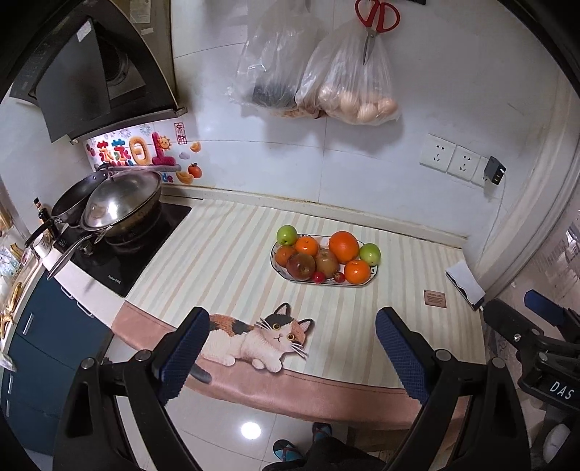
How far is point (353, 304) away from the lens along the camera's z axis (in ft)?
1.64

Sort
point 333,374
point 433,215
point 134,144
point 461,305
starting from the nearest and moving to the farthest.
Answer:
point 333,374 → point 461,305 → point 433,215 → point 134,144

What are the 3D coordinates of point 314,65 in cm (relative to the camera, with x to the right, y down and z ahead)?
(4.4, -34.6, 32.1)

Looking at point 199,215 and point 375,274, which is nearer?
point 375,274

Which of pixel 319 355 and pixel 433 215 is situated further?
pixel 433 215

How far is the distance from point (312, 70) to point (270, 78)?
0.277ft

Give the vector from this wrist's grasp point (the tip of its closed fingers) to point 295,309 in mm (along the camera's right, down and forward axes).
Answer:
(10, 110, 361)

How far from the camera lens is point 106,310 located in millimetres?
440

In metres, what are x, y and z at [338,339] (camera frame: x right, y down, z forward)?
(0.100, 0.200, 0.441)

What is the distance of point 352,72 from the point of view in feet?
1.08

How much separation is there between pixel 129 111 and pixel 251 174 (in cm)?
47.8

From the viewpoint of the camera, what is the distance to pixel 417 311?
479 millimetres

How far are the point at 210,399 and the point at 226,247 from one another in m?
0.89

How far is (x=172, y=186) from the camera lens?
777 millimetres

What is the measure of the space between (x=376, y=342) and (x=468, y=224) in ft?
1.68

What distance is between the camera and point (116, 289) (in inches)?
19.17

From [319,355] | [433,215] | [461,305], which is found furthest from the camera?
[433,215]

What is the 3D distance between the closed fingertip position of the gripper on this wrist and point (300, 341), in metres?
0.35

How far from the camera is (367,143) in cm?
50.9

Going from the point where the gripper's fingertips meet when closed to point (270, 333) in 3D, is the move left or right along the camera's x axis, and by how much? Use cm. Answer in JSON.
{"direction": "left", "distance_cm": 4.4}

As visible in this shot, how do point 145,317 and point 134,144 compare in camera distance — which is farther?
point 134,144

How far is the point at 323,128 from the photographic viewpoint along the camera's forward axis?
511mm

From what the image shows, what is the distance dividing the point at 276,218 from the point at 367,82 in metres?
0.48

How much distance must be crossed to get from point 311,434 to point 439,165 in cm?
125.0

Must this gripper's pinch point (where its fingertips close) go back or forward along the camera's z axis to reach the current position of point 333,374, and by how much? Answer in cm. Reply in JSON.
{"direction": "forward", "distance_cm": 25.6}

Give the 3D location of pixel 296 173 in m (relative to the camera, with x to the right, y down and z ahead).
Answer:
(0.015, -0.215, 0.633)

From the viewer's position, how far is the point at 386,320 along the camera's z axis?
0.327 feet
